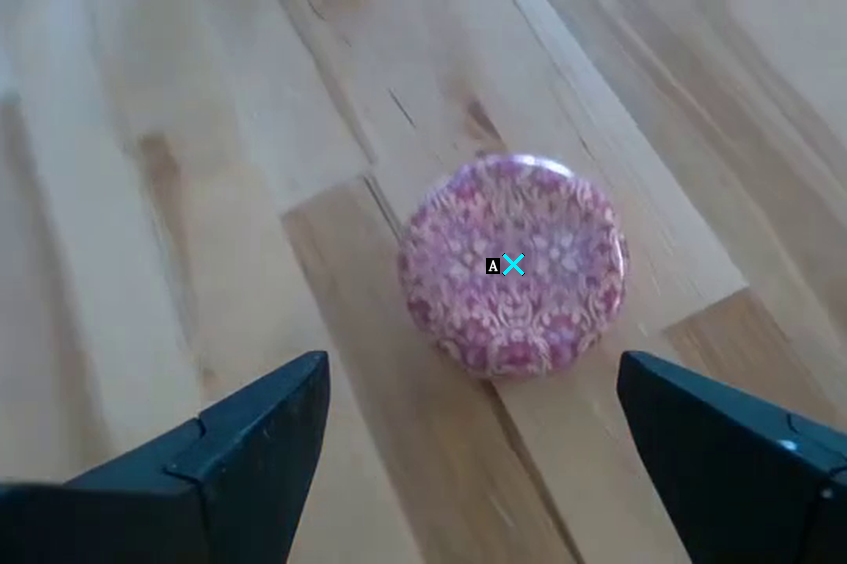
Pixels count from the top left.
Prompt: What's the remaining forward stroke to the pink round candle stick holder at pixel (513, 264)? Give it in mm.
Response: 34

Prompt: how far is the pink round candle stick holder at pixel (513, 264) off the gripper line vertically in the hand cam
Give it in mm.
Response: up: 13

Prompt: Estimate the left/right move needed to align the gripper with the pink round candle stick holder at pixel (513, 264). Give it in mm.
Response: right: 10

